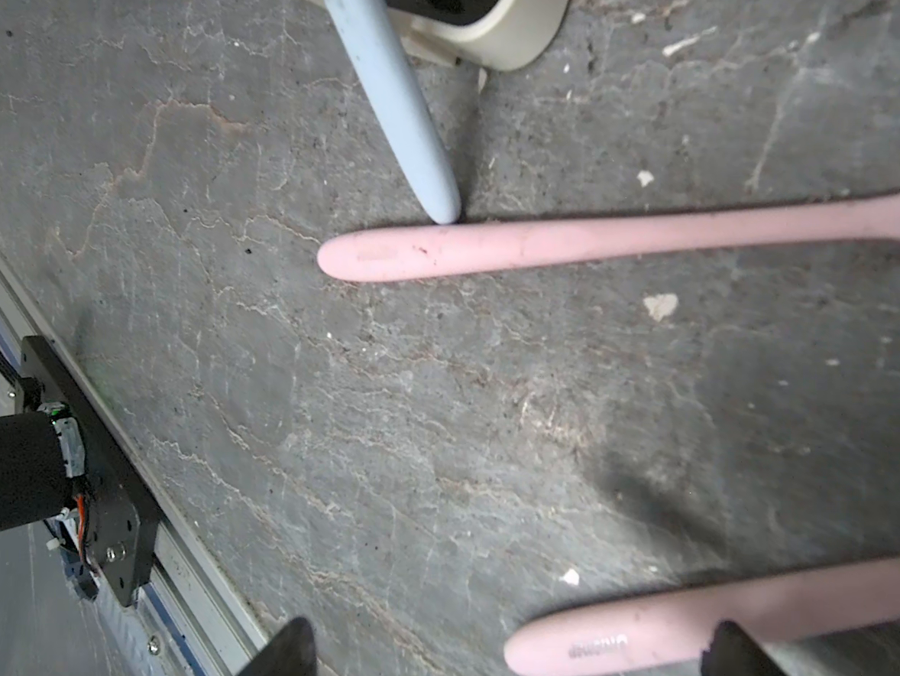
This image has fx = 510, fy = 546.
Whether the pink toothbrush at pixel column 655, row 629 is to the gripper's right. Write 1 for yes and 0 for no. 1
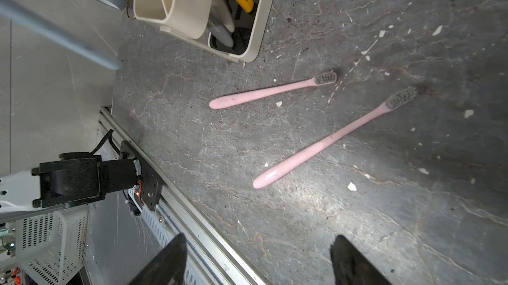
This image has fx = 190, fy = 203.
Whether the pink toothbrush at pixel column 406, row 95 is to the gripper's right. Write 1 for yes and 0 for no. 1
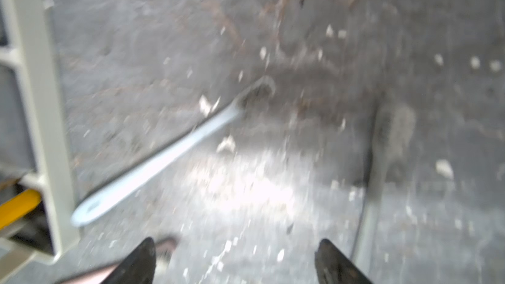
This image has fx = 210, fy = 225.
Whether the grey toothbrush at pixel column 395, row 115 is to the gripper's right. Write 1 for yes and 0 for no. 1
